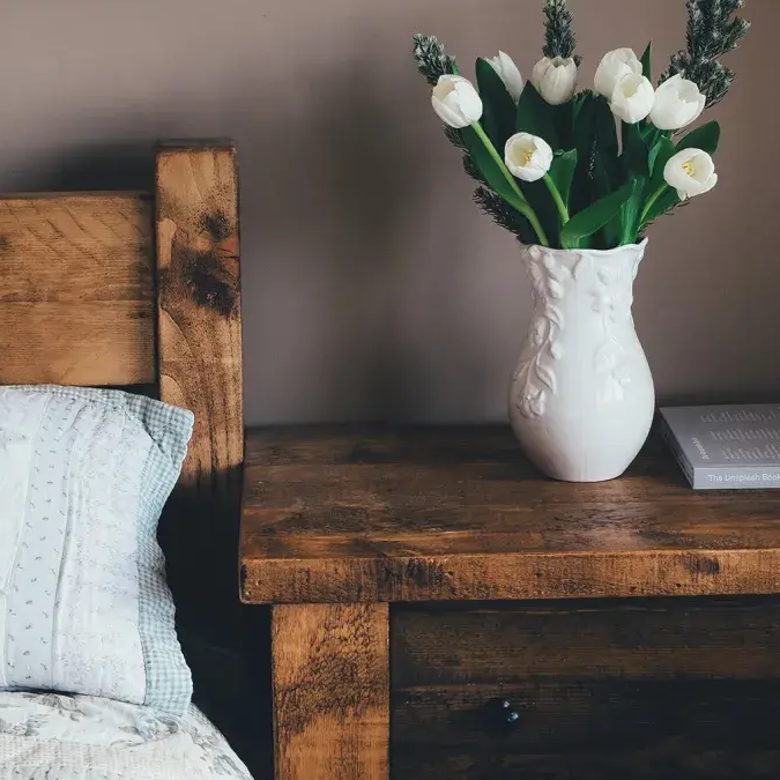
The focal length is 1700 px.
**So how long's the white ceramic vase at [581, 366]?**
around 0.22 metres

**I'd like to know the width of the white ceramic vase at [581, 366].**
around 0.13 metres

